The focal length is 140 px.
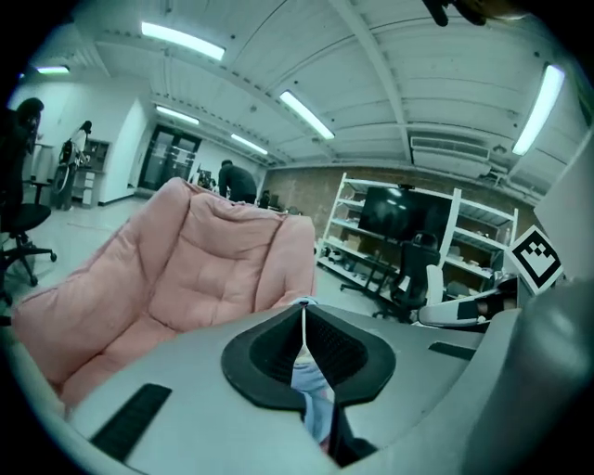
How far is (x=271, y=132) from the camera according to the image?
3.25m

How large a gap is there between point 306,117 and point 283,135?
174.6cm

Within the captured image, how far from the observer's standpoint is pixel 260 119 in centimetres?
272.7

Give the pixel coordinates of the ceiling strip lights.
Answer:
(181, 42)

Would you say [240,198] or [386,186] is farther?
[386,186]

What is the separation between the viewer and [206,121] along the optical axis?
268.9 centimetres

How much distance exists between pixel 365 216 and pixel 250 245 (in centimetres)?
206.2

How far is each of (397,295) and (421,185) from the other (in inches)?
88.65

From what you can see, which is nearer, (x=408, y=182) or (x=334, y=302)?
(x=334, y=302)

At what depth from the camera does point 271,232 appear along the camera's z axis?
0.52 m

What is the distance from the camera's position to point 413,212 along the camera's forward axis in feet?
5.42

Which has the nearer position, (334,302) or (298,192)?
(334,302)

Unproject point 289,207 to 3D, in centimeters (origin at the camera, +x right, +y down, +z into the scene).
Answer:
(-36.9, -95.2, 446.2)

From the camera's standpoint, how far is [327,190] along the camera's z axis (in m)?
3.60

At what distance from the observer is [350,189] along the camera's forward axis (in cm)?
309.7

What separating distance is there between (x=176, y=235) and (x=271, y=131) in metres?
4.01

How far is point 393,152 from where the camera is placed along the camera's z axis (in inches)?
96.66

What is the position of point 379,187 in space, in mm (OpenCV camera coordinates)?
(1258, -786, 2017)
